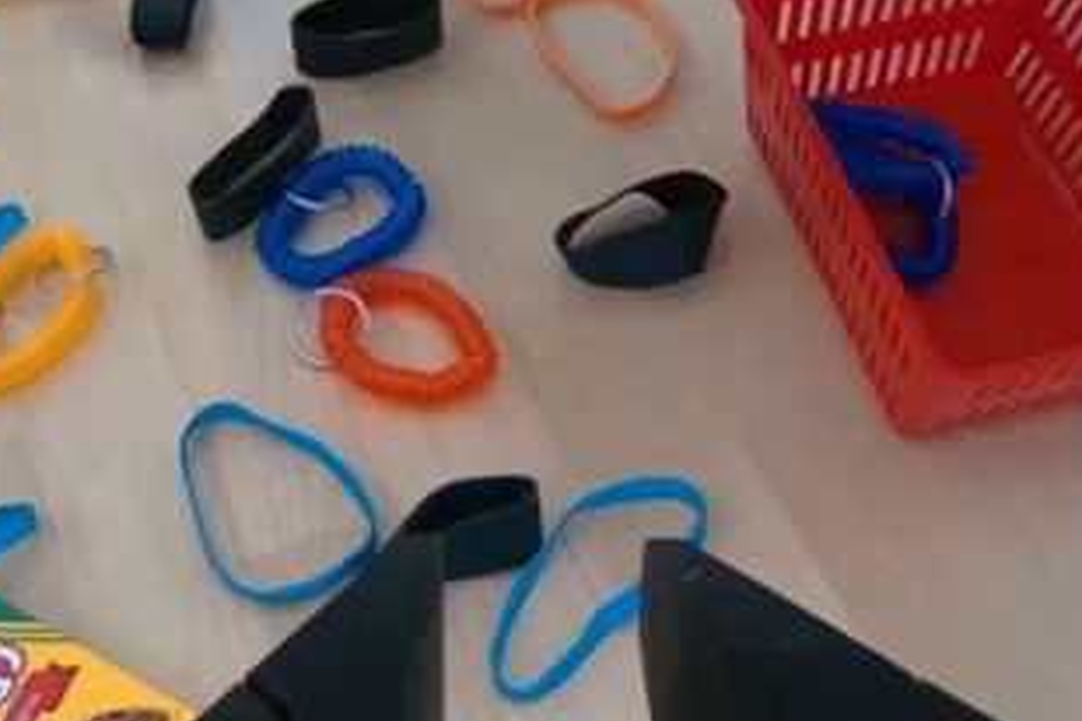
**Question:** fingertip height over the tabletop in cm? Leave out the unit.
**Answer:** 18.7

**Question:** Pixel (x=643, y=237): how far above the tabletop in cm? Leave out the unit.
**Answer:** 1.8

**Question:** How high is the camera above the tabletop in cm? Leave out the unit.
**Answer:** 29.1

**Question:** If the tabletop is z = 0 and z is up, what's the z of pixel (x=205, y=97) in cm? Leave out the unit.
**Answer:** 0.0

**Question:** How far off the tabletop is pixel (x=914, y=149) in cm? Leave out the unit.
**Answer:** 1.8

